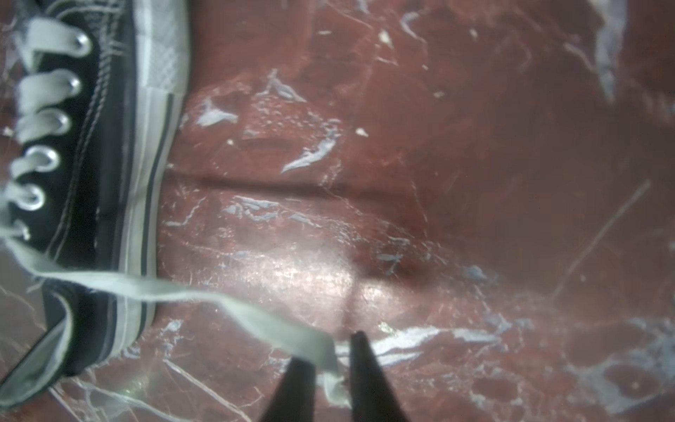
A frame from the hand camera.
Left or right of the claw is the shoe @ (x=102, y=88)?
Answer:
left
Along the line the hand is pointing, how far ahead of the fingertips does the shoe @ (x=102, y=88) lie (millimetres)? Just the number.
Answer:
56
